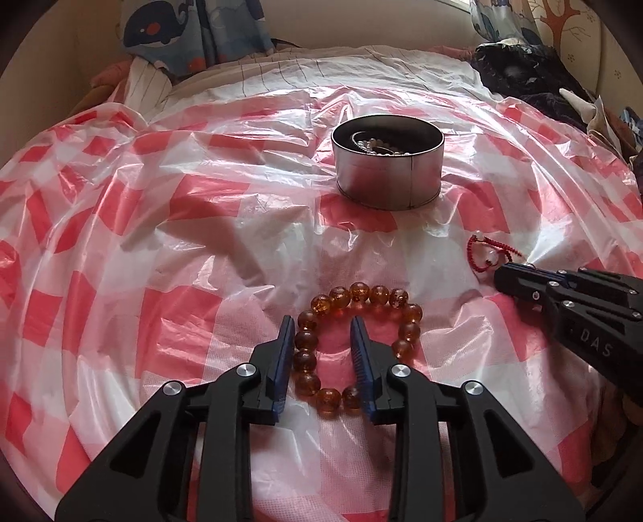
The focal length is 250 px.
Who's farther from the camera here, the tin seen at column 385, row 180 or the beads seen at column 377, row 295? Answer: The tin is more distant.
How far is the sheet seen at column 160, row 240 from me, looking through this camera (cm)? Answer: Roughly 14.5 centimetres.
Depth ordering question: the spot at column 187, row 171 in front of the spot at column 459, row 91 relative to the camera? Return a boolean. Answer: True
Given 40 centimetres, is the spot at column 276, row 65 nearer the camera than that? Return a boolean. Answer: False
